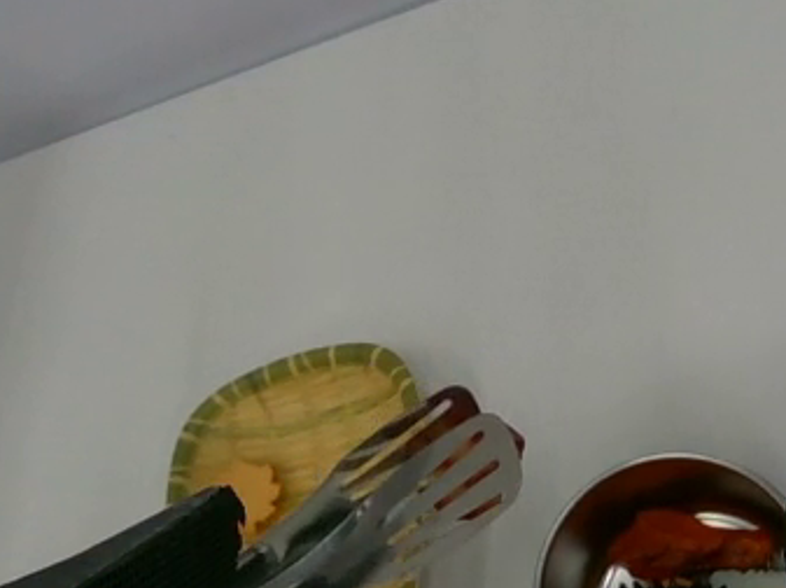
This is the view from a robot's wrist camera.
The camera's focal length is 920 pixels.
**distance from fingertips to the yellow woven tray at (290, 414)? Round it. Reply in plain English.**
The straight-line distance between the gripper tips and the yellow woven tray is 0.42 metres.

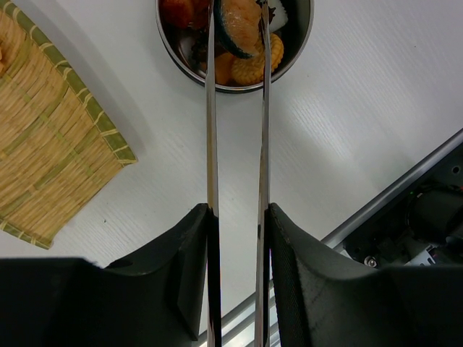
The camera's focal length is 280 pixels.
**distance from fingertips to the yellow woven tray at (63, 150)? Round it. Reply in plain English.**
The straight-line distance between the gripper tips and the yellow woven tray is 0.20 metres.

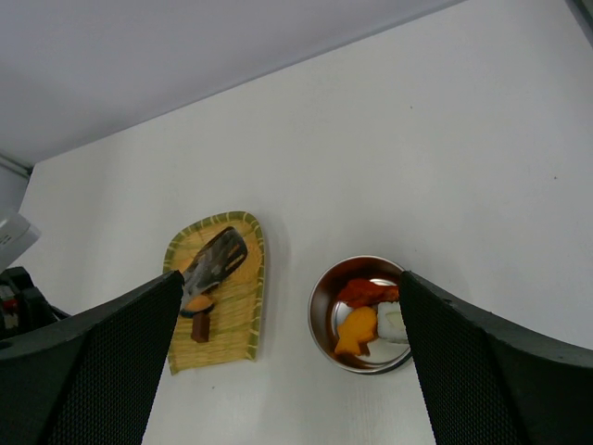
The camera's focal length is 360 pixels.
**distance from fingertips to the yellow woven tray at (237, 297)? Round it. Reply in plain English.**
The straight-line distance between the gripper tips and the yellow woven tray is 0.36 metres.

